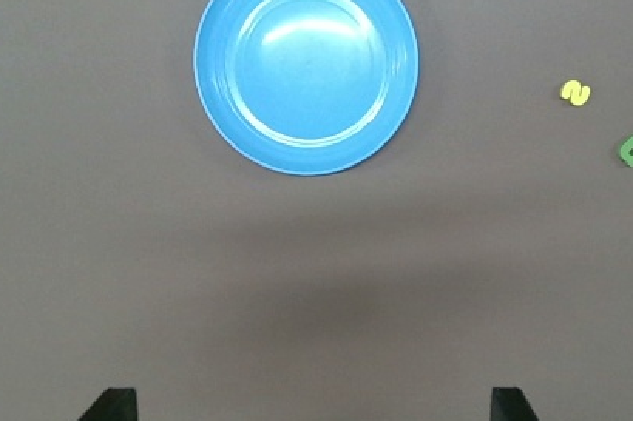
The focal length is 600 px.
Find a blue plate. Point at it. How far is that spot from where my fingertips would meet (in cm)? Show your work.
Where the fingertips would meet: pixel (316, 400), depth ≈ 16.4 cm
Blue plate: pixel (306, 43), depth ≈ 54.1 cm
Forward = object depth - fingertip depth = 54.1 - 16.4 = 37.7 cm
Right of the fingertips ≈ -3.2 cm
Down from the fingertips ≈ -18.1 cm
Distance = sqrt(forward^2 + right^2 + down^2) = sqrt(37.7^2 + (-3.2)^2 + (-18.1)^2) = 41.9 cm
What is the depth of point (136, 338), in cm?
59.3
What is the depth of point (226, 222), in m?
0.57
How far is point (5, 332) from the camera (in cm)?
59.4
